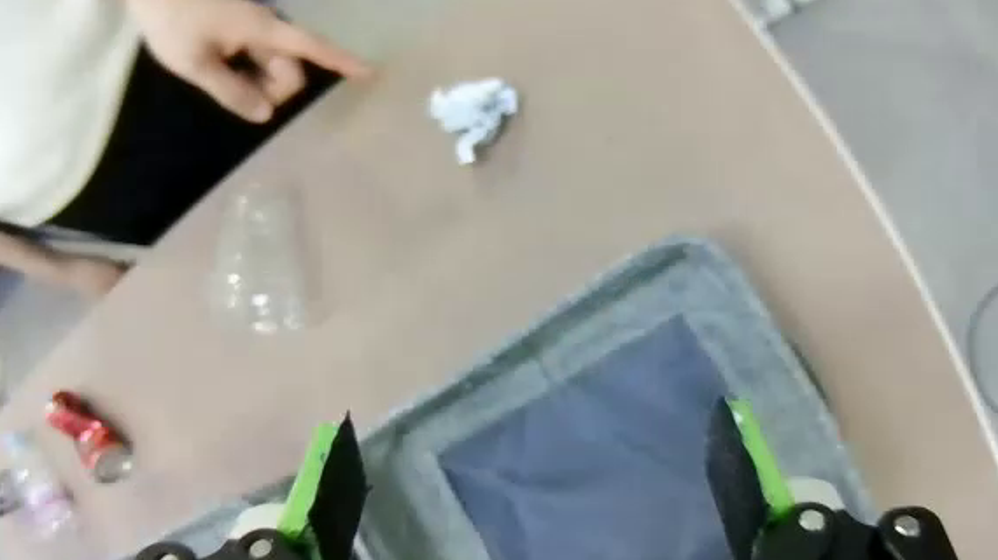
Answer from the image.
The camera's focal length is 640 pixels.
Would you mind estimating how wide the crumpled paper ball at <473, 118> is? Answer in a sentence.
The true width of the crumpled paper ball at <473, 118> is 5.8 centimetres.
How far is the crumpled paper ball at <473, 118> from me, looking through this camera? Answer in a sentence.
The camera sees the crumpled paper ball at <473, 118> at a depth of 44.6 centimetres.
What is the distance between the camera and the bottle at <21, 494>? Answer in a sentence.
The depth of the bottle at <21, 494> is 60.9 centimetres.
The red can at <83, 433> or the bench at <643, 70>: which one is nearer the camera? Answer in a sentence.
When the red can at <83, 433> and the bench at <643, 70> are compared by distance to the camera, the closer is the bench.
